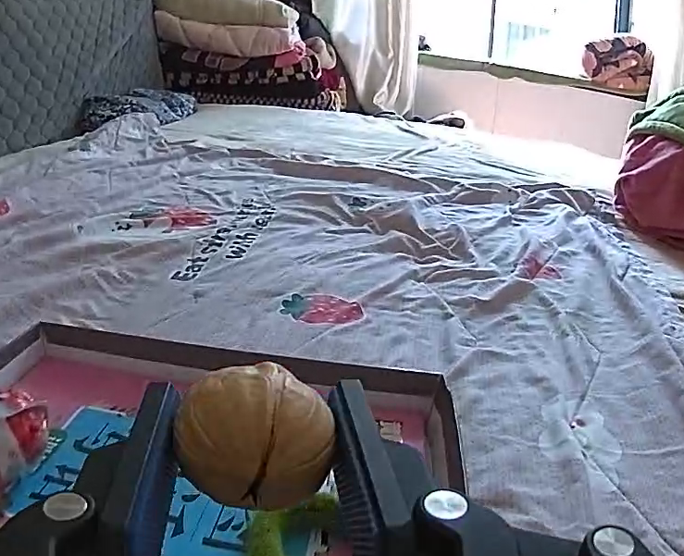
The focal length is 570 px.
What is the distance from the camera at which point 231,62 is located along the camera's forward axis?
1.869 m

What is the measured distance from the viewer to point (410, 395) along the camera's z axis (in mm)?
381

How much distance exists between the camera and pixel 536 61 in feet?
9.538

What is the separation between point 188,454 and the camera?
3.85 inches

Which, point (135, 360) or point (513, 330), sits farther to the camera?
point (513, 330)

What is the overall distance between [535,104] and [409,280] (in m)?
2.522

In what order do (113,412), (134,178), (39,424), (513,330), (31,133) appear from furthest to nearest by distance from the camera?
1. (31,133)
2. (134,178)
3. (513,330)
4. (113,412)
5. (39,424)

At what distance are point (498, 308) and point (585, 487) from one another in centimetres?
26.2

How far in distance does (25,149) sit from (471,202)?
37.25 inches

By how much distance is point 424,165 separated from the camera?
1173 mm

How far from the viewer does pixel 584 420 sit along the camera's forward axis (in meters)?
0.389

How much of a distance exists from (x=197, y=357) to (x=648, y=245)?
72.5 centimetres

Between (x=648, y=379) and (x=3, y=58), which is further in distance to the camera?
(x=3, y=58)

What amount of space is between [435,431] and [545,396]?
0.114 meters

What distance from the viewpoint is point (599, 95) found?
105.98 inches

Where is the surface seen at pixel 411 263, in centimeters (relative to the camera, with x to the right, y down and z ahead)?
(8.0, -1.6, 64.8)

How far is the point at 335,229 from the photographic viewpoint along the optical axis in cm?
71.1

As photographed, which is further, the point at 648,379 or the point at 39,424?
the point at 648,379

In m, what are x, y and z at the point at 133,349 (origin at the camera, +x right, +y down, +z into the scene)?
(-0.150, 0.053, 0.392)

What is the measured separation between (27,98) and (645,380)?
1266 mm

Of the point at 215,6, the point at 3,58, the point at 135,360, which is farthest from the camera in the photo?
the point at 215,6

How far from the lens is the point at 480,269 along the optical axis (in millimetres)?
638

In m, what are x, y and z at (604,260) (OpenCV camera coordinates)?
(0.328, -0.018, 0.653)
